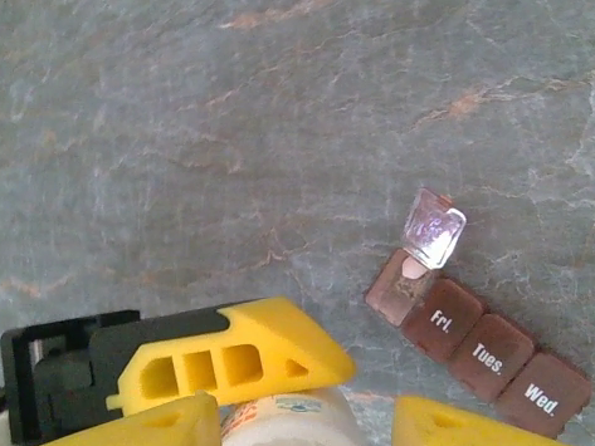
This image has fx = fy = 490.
Question: Where in the image do you see any containers, and how far from the camera (in inches)?
Answer: (479, 349), 9.4 inches

Question: Work out which of the surface at (575, 375) and the surface at (142, 282) is closer to the camera.
Answer: the surface at (575, 375)

